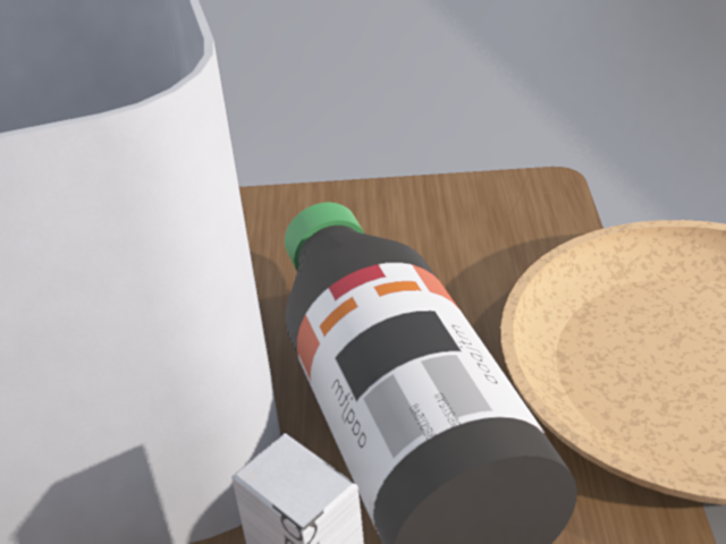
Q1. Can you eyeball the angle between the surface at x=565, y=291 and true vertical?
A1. 61°

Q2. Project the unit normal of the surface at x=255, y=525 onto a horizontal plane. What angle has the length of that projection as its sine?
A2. 90°

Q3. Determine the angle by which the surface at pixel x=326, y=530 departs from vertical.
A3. 0°

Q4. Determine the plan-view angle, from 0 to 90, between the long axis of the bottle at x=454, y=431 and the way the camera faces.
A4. 17°

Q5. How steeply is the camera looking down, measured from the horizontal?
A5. 39°

